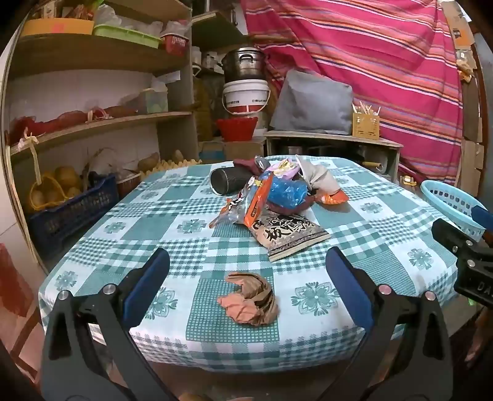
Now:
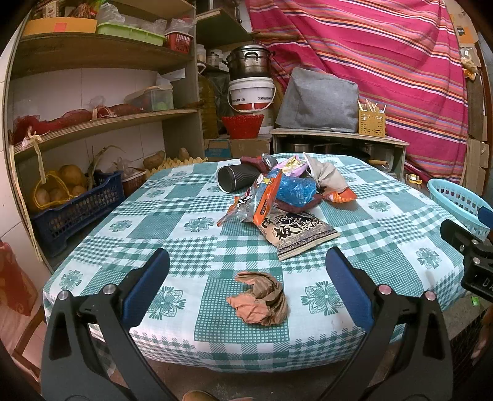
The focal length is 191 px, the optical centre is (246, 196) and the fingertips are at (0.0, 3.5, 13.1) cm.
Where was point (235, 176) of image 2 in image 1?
[228, 178]
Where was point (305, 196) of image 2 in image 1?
[296, 198]
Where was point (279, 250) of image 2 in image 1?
[269, 252]
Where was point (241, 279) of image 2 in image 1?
[232, 279]
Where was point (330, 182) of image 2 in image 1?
[322, 184]
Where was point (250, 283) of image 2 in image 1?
[240, 284]
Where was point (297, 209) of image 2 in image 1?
[289, 211]
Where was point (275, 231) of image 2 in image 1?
[266, 232]
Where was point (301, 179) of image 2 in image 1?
[293, 182]
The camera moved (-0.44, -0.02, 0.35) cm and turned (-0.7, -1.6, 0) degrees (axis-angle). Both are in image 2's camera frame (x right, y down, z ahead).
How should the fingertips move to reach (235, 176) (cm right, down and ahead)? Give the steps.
Match in image 1: (228, 178)
Lens distortion: small
Corrected for the turn = (228, 178) rotated by (0.7, 1.6, 0) degrees = (233, 176)
Shift in x = 233 − 235 = -2 px, too small to triangulate
Depth ≈ 38.3 cm
Right of the camera = (x − centre x) × depth ÷ focal length = (235 − 246) × 38.3 ÷ 191 = -2.2 cm
Down from the camera = (y − centre y) × depth ÷ focal length = (176 − 196) × 38.3 ÷ 191 = -4.0 cm
From the fingertips = (right, down, depth) − fingertips = (-2.2, -4.0, 38.3) − (0.0, 3.5, 13.1) = (-2.2, -7.5, 25.2) cm
Between the fingers? no
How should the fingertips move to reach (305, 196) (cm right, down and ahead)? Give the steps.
Match in image 1: (296, 198)
Lens distortion: small
Corrected for the turn = (296, 198) rotated by (0.7, 1.6, 0) degrees = (302, 196)
Shift in x = 302 − 305 = -3 px, too small to triangulate
Depth ≈ 25.9 cm
Right of the camera ≈ 8.3 cm
Down from the camera ≈ 0.0 cm
From the fingertips = (right, down, depth) − fingertips = (8.3, 0.0, 25.9) − (0.0, 3.5, 13.1) = (8.3, -3.5, 12.8) cm
Between the fingers? no
